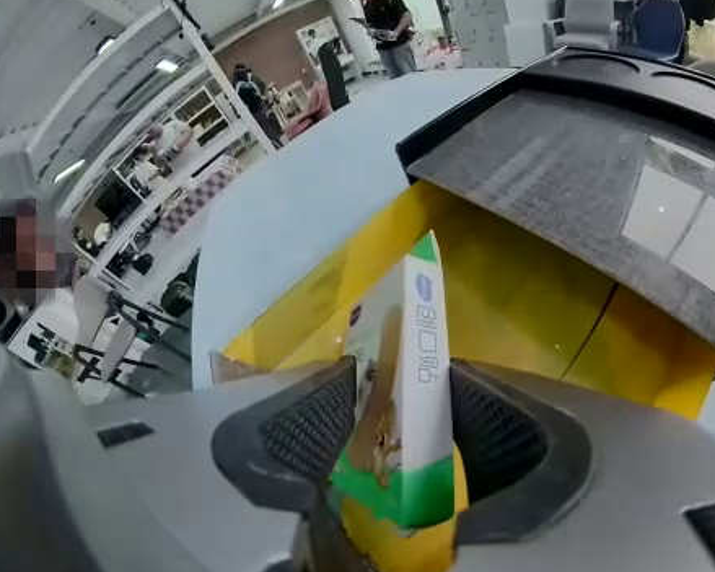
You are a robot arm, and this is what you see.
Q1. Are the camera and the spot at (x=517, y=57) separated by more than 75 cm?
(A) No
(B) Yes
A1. B

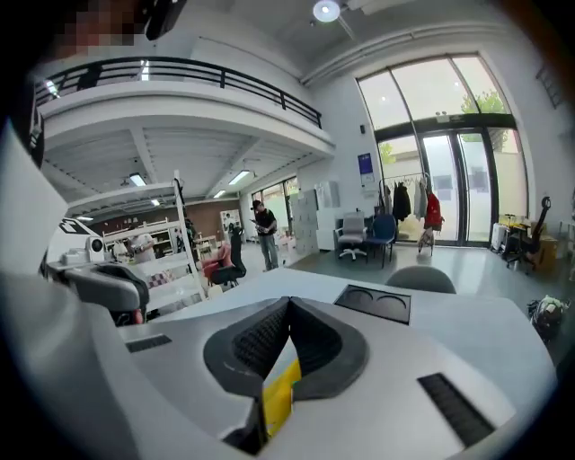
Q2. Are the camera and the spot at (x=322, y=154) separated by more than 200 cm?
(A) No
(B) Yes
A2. B

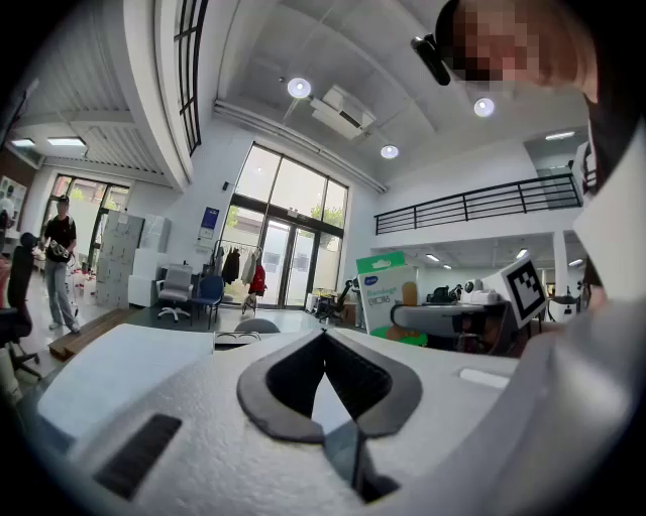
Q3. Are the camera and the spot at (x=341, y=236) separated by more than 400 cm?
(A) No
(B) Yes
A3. B

